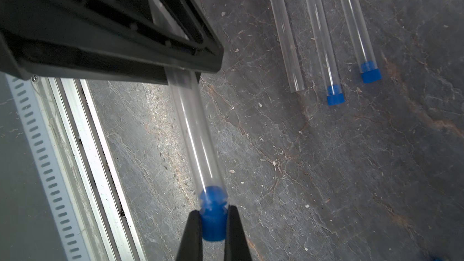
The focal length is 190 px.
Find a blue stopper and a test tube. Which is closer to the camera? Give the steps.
Blue stopper: pixel (213, 196), depth ≈ 8.7 cm
Test tube: pixel (370, 74), depth ≈ 20.4 cm
Comparison: 8.7 < 20.4
Answer: blue stopper
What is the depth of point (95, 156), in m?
0.27
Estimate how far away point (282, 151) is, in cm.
23.4
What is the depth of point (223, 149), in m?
0.24
